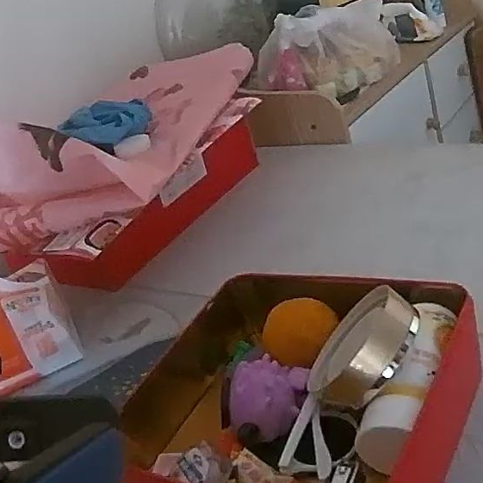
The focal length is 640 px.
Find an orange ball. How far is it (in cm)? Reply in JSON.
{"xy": [297, 330], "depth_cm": 40.6}
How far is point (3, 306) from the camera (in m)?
0.49
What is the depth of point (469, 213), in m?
0.58
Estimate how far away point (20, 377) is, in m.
0.50
